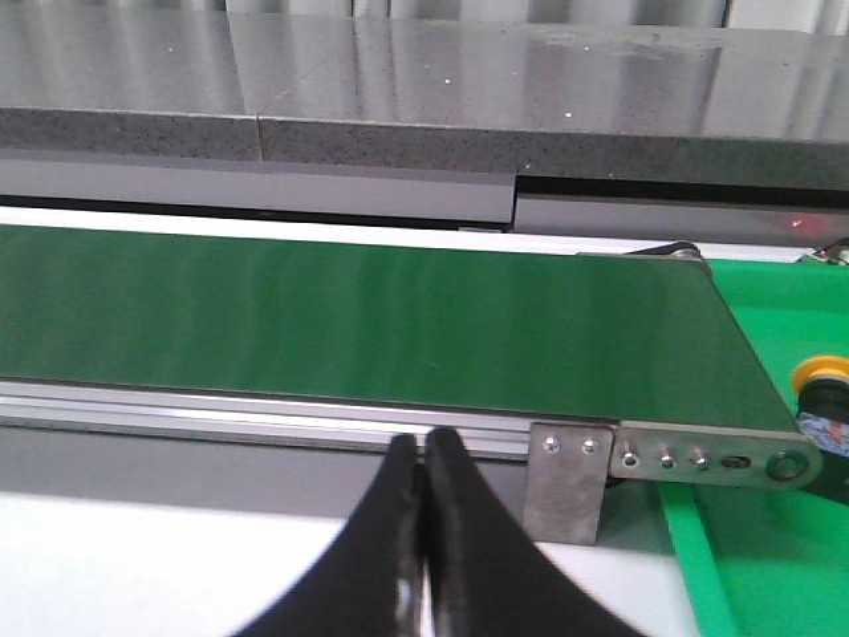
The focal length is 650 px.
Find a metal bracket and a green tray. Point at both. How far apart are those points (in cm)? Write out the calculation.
Metal bracket: pixel (571, 479), depth ≈ 28.6 cm
Green tray: pixel (759, 559), depth ≈ 29.6 cm
Offset in the image plane ≈ 9.5 cm
Depth offset = 29.6 - 28.6 = 1.0 cm
Straight-line distance = √(offset in the image plane² + depth offset²) = √(9.5² + 1.0²) = 9.6 cm
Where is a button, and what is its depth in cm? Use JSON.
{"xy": [823, 388], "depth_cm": 35.5}
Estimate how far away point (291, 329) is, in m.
0.327
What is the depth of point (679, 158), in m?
0.531
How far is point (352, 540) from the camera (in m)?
0.079
